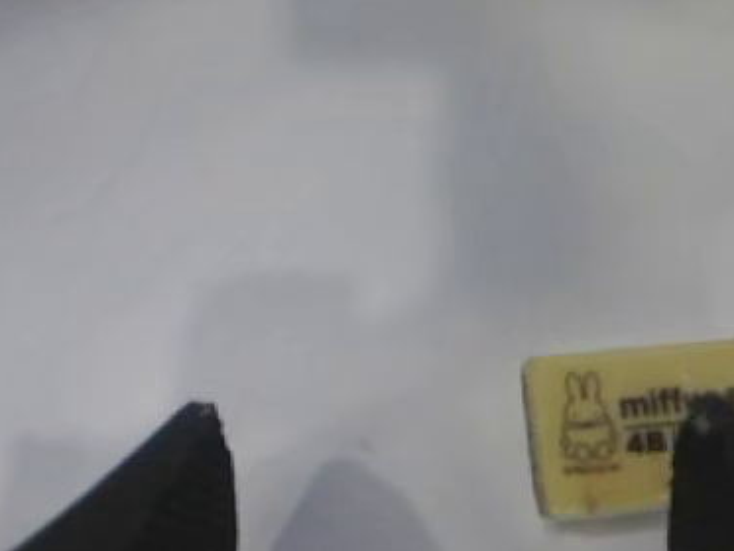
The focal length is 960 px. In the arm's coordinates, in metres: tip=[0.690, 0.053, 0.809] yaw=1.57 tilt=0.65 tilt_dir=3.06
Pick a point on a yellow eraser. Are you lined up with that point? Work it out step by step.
Yellow eraser: at (642, 428)
Spot straight below the gripper: (438, 428)
Offset right in the image ≈ 0.027 m
Offset up in the image ≈ -0.001 m
Image right, in the arm's axes = (cos(yaw), sin(yaw)) = (cos(1.57), sin(1.57)) = (0.001, 1.000)
Image up, in the arm's axes = (-sin(yaw), cos(yaw)) = (-1.000, 0.001)
Move = offset right * image right + offset up * image up = 0.027 * (0.001, 1.000) + (-0.001) * (-1.000, 0.001) = (0.001, 0.027) m
New position = tip + move = (0.690, 0.053) + (0.001, 0.027) = (0.691, 0.080) m
Distance to move = sqrt(0.001^2 + 0.027^2) = 0.027 m
Lined up (within 0.02 m)? 0.027 >= 0.02, so no
